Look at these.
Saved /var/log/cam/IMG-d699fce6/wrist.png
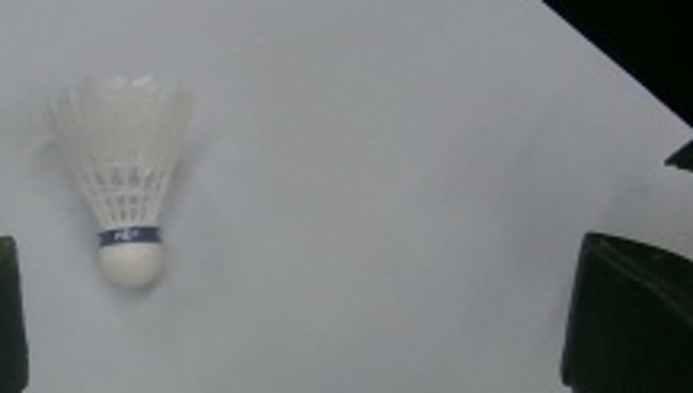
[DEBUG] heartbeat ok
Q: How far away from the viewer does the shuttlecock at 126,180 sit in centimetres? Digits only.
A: 26.6
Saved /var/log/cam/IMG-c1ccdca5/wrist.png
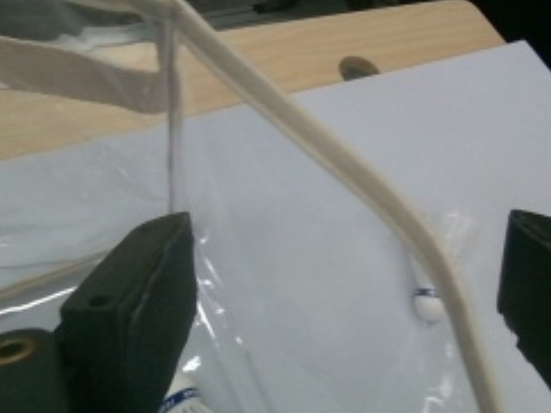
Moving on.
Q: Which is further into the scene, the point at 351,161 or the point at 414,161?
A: point at 414,161
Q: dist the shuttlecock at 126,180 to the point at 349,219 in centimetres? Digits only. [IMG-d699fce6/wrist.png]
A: 12.2
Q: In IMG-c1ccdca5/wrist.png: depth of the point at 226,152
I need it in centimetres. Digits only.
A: 39.7
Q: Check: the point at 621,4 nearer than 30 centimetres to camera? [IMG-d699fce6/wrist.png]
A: no
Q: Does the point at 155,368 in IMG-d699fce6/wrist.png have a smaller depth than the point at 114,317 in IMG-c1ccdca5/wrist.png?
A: no
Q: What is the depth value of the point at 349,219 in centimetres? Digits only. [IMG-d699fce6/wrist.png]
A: 34.8
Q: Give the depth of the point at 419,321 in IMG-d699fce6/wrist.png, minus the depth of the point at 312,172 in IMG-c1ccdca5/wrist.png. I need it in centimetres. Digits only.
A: -7.5
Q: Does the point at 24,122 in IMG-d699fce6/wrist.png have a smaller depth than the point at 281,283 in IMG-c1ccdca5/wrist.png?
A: yes
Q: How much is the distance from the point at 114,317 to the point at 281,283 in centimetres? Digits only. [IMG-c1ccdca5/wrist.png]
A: 29.5
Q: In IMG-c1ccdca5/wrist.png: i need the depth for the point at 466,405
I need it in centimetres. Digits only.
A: 35.0
